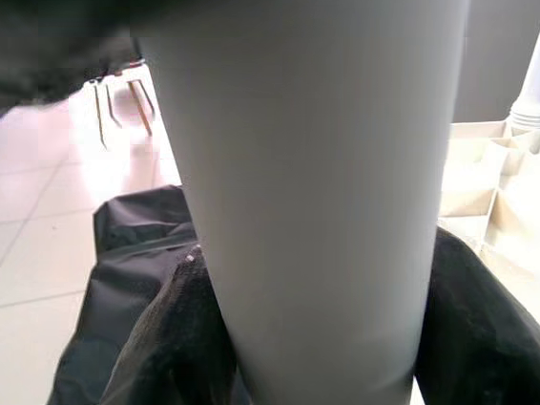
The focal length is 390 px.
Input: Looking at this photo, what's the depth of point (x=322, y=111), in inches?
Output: 1.9 in
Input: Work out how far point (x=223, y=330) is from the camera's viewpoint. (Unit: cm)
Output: 6.5 cm
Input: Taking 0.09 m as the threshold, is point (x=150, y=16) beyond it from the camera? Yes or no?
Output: No
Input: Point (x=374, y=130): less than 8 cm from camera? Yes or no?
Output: Yes
